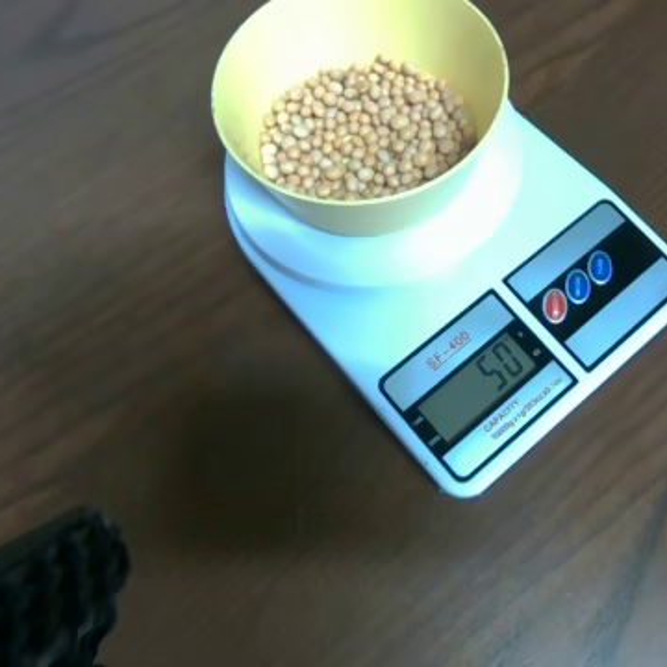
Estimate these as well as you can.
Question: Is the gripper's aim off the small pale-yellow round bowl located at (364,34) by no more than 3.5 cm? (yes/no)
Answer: no

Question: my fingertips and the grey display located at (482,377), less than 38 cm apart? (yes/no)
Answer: yes

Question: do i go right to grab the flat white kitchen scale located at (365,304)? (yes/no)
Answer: no

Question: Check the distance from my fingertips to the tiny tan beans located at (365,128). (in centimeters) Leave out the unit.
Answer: 21.4

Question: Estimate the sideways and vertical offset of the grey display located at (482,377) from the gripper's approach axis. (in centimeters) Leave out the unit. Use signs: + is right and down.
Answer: [3.2, 5.7]

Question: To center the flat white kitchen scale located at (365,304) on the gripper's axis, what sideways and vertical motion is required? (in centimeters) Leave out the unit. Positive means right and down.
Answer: [-1.8, 3.3]

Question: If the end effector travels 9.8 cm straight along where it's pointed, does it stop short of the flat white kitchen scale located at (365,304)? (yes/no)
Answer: yes

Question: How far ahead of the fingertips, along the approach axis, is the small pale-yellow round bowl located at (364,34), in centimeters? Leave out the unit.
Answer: 24.5

